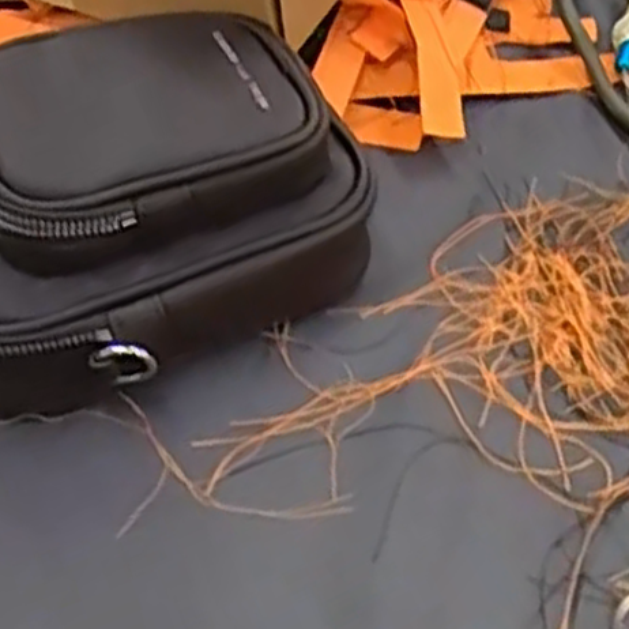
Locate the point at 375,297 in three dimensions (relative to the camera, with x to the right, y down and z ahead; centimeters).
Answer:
(2.4, -0.7, 41.0)

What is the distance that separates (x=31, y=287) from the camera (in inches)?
13.91

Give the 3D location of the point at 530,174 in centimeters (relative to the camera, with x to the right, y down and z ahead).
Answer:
(9.6, -6.2, 45.4)

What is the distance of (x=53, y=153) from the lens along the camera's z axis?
0.35 meters

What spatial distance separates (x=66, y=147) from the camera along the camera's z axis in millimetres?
354

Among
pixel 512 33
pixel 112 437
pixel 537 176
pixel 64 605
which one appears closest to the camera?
pixel 64 605

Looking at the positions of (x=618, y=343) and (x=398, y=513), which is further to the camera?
(x=618, y=343)

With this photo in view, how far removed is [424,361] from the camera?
392 millimetres

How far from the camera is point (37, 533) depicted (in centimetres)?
35.5

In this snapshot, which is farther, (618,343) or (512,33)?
(512,33)

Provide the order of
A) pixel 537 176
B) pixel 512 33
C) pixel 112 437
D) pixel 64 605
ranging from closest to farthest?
1. pixel 64 605
2. pixel 112 437
3. pixel 537 176
4. pixel 512 33

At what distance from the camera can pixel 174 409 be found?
38.3 cm

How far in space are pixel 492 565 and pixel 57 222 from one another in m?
0.18

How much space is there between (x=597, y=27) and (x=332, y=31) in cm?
14.3

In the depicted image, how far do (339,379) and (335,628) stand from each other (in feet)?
0.30

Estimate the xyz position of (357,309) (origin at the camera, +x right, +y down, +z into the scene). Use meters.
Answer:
(0.017, -0.002, 0.408)

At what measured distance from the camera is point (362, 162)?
0.39m

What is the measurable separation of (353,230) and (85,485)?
0.445 feet

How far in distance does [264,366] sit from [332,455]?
4.5 centimetres

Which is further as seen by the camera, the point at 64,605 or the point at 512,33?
the point at 512,33

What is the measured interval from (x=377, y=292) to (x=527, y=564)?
119mm

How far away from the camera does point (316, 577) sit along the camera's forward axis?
1.121 ft

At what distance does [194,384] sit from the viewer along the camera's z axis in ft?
1.27
